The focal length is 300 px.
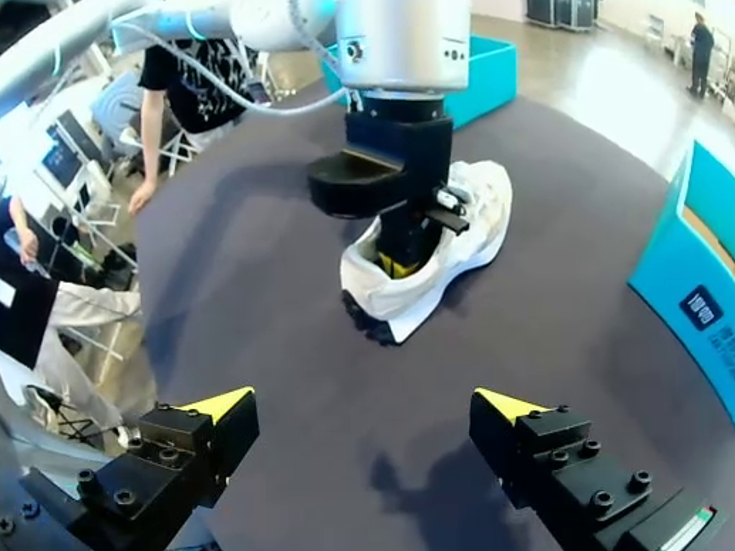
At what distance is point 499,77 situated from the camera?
479mm

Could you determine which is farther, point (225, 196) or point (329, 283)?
point (225, 196)

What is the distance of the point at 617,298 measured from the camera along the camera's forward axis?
28.9 centimetres

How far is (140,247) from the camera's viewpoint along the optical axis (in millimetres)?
596

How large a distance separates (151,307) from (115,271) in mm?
1996

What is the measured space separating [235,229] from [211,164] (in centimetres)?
34.0

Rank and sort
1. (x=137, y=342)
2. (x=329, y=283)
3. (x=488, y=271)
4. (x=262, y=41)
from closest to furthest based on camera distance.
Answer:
(x=262, y=41) → (x=488, y=271) → (x=329, y=283) → (x=137, y=342)

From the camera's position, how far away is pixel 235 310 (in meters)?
0.42

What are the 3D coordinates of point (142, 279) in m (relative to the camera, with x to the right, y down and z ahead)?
(-0.497, 0.003, 0.527)

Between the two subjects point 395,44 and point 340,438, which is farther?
point 340,438

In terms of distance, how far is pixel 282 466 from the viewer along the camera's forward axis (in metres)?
0.29

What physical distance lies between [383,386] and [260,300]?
21.8 centimetres

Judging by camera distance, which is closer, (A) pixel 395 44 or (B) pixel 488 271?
(A) pixel 395 44

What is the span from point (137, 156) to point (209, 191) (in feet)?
7.96

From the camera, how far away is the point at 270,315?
0.40 metres

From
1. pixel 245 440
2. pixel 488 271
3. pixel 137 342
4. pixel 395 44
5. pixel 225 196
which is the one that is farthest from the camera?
pixel 137 342

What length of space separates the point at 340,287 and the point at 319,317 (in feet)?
0.16

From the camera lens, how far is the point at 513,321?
1.038 feet

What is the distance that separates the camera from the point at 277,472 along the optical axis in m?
0.28

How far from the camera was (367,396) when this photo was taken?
31.3 centimetres

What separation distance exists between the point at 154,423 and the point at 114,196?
187.76 inches

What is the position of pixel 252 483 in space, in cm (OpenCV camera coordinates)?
(-14.0, 25.2, 27.9)

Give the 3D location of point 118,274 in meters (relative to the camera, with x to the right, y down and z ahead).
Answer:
(-1.941, -0.025, 1.741)
